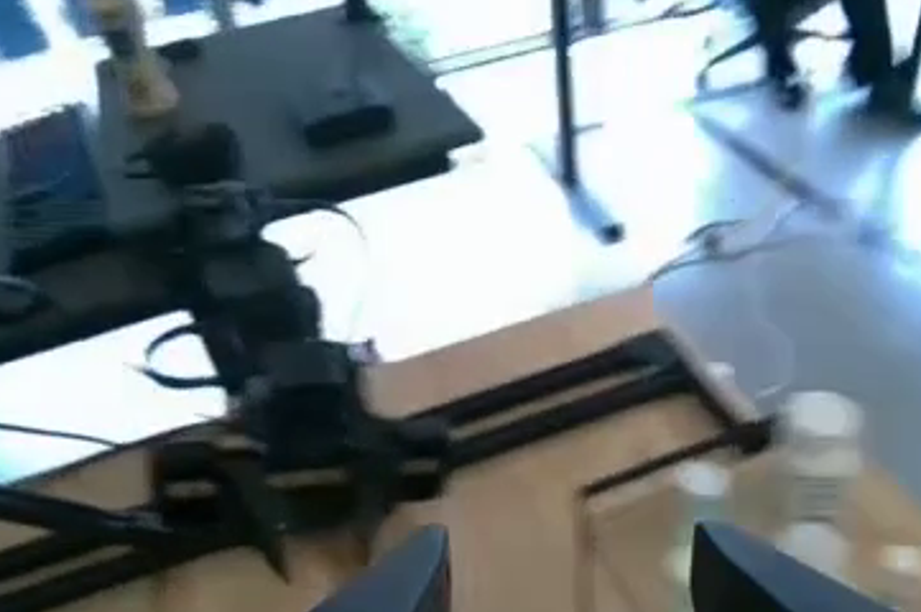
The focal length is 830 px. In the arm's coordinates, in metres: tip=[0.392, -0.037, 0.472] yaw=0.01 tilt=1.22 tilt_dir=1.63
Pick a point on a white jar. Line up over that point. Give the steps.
White jar: pixel (822, 414)
Where the gripper would land: below the picture
Offset right in the picture: about 0.140 m
Offset up in the picture: about 0.291 m
Picture right, in the arm's axes = (cos(yaw), sin(yaw)) = (cos(0.01), sin(0.01)) = (1.000, 0.010)
Picture up, in the arm's axes = (-sin(yaw), cos(yaw)) = (-0.010, 1.000)
Move = offset right * picture right + offset up * picture up = 0.140 * (1.000, 0.010) + 0.291 * (-0.010, 1.000) = (0.137, 0.292) m
Goal = tip + move = (0.392, -0.037) + (0.137, 0.292) = (0.529, 0.255) m
Length of the move = sqrt(0.137^2 + 0.292^2) = 0.323 m
Lined up to begin with (within 0.02 m)? 0.323 >= 0.02, so no
